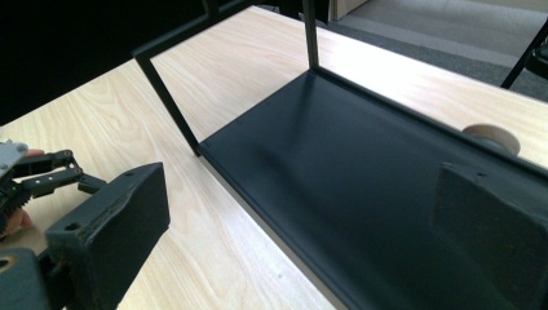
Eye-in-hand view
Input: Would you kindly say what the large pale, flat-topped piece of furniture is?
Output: A table or desk
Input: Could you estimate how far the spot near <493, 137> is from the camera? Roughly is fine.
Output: 0.26 meters
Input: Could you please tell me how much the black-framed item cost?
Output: Sorry, the photo can't tell me that.
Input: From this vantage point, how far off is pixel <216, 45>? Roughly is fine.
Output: 0.50 meters
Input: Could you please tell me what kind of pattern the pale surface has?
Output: Light wood grain
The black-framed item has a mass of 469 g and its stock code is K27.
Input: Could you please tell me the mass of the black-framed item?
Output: The black-framed item has a mass of 469 g.
